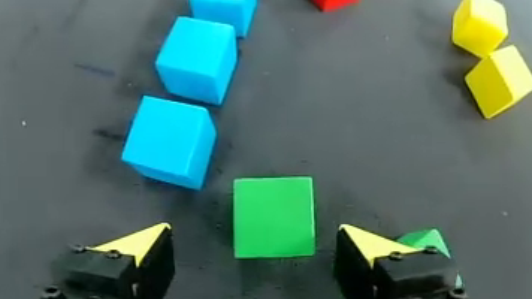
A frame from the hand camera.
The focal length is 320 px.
Q: Estimate the green cube at pixel 274,213's real width, not how big it looks in the image. In centimeters, please.
A: Edge to edge, the green cube at pixel 274,213 spans 2.9 cm.
Q: Compute the norm of the vector from the blue cube at pixel 198,56 to the green cube at pixel 274,213. In centimeters, please.
A: The real-world distance between the blue cube at pixel 198,56 and the green cube at pixel 274,213 is approximately 7.7 cm.
Q: What's the distance to the green cube at pixel 274,213 from the camera position? In centimeters, please.
A: From where the picture was taken, the green cube at pixel 274,213 is about 11.3 cm away.
